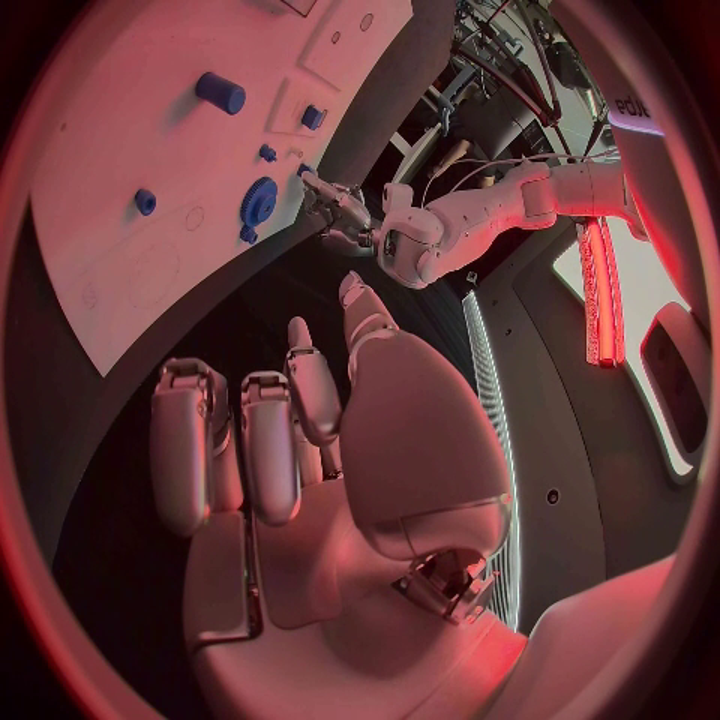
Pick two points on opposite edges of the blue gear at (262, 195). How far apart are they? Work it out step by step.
True span ~ 6.0 cm
Edges: (247, 225), (271, 178)
Span in the image = sqrt((271 - 247)**2 + (225 - 178)**2) = 53 px
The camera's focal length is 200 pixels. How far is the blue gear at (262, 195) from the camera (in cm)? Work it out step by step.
Depth = focal length * true span / span in the image = 200 * 6.0 / 53 = 22.6 cm
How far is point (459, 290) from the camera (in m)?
2.74
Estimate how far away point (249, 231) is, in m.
0.25
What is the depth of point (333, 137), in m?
0.28
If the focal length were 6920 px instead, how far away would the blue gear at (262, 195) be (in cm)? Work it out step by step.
Depth = focal length * true span / span in the image = 6920 * 6.0 / 53 = 783.4 cm
